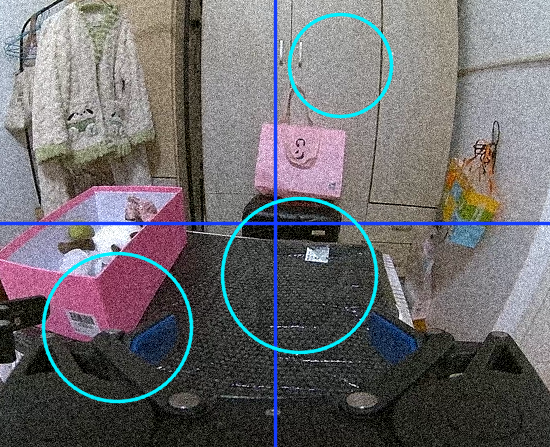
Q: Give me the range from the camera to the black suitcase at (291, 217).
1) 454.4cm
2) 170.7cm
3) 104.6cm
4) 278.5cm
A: 3) 104.6cm
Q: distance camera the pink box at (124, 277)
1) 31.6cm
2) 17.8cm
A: 1) 31.6cm
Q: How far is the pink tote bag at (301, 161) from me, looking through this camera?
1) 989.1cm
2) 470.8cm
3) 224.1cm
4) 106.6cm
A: 4) 106.6cm
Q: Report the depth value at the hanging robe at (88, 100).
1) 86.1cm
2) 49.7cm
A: 1) 86.1cm
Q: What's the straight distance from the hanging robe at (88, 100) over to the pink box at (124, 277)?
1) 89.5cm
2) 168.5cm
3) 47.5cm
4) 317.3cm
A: 1) 89.5cm
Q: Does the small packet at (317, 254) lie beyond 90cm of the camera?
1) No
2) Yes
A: 1) No
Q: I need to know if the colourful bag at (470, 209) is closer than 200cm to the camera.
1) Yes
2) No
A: 1) Yes
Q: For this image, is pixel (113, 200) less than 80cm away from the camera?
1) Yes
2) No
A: 1) Yes
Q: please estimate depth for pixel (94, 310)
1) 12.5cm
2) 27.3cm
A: 2) 27.3cm
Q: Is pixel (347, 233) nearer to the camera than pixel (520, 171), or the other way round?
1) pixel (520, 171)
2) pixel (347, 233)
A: 1) pixel (520, 171)
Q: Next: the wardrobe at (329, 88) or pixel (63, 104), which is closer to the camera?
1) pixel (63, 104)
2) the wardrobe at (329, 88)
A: 1) pixel (63, 104)
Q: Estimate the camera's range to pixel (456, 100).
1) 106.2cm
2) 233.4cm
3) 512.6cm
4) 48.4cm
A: 1) 106.2cm
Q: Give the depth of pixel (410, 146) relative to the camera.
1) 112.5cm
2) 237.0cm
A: 1) 112.5cm
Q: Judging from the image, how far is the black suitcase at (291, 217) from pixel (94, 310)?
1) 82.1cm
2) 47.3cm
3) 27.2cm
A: 1) 82.1cm
